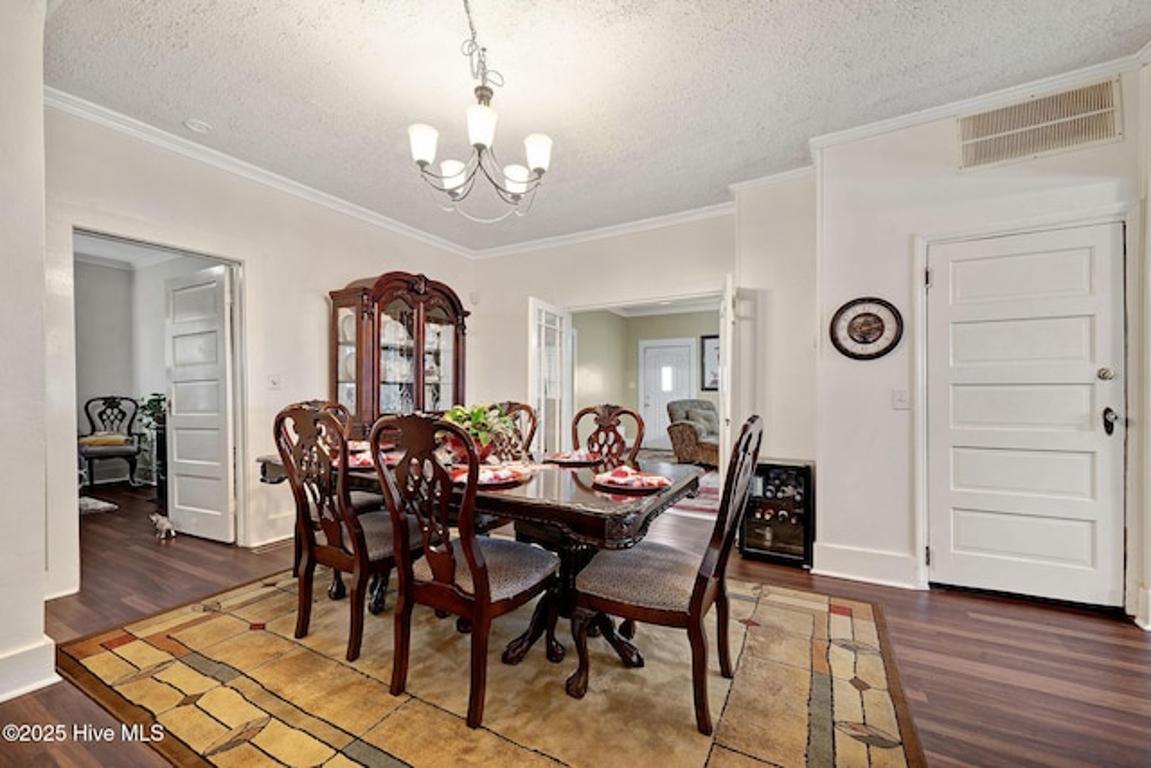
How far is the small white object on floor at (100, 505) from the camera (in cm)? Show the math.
Opposite edges: (79, 508), (117, 505)
Actual size ~ 34.5 cm
Size in the image = sqrt((117 - 79)**2 + (508 - 505)**2) = 38 px
Focal length ~ 490 px
Distance from the camera = focal length * actual size / size in the image = 490 * 34.5 / 38 = 444.9 cm
